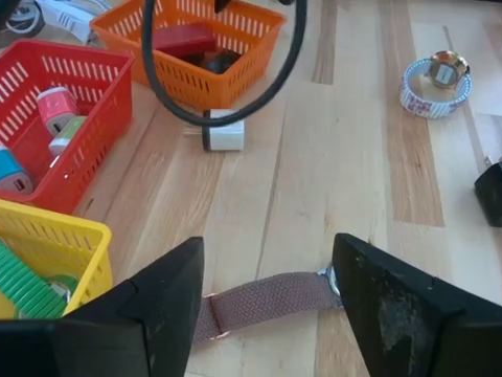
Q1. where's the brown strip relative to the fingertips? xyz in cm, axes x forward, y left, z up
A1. 9.4, -0.8, -4.5

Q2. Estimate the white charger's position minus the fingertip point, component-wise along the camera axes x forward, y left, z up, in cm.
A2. 16.5, 2.4, 6.5

